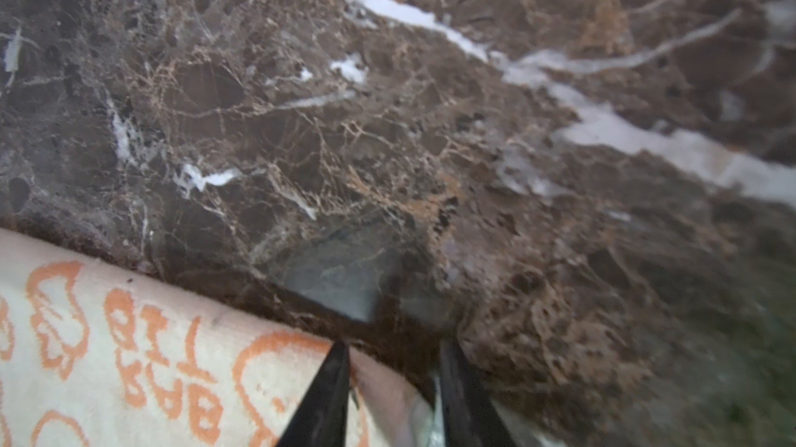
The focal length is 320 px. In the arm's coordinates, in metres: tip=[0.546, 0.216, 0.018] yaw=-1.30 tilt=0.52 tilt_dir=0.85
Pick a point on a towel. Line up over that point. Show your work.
Towel: pixel (92, 363)
Spot straight below the gripper: (398, 344)
Gap right in the picture ≈ -0.129 m
Gap up in the picture ≈ -0.022 m
Picture right, in the arm's axes = (cos(yaw), sin(yaw)) = (cos(-1.30), sin(-1.30)) = (0.267, -0.964)
Picture up, in the arm's axes = (-sin(yaw), cos(yaw)) = (0.964, 0.267)
Move = gap right * picture right + gap up * picture up = -0.129 * (0.267, -0.964) + (-0.022) * (0.964, 0.267) = (-0.056, 0.118) m
New position = tip + move = (0.546, 0.216) + (-0.056, 0.118) = (0.490, 0.334) m
Distance to move = sqrt((-0.056)^2 + 0.118^2) = 0.131 m
Lined up to begin with (within 0.02 m)? 0.131 >= 0.02, so no
